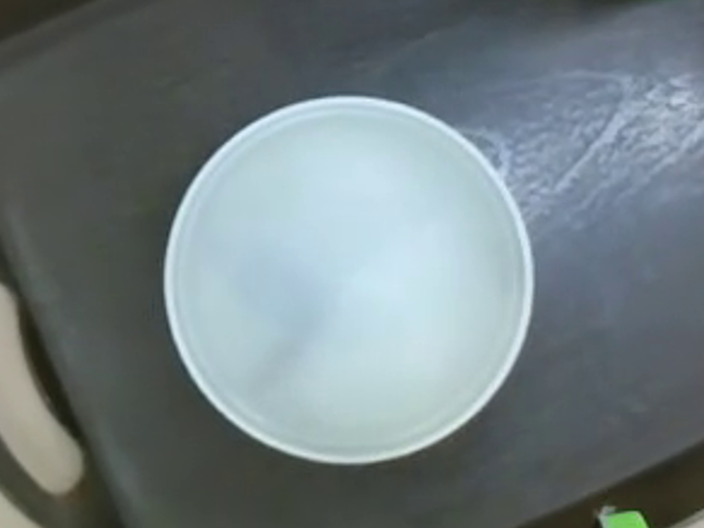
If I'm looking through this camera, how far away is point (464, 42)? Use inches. Measured from the camera, point (464, 42) is 12.8 in away.
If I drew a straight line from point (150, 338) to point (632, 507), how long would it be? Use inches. The actual distance between point (150, 338) and point (632, 507) is close to 8.2 in.
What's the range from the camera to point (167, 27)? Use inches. The distance between the camera and point (167, 27) comes out to 12.2 in.
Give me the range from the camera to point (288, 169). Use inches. In this image, the depth of point (288, 169) is roughly 11.5 in.
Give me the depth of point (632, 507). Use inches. The camera is separated from point (632, 507) by 13.6 in.
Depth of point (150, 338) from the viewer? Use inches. From where the picture was taken, point (150, 338) is about 12.4 in away.
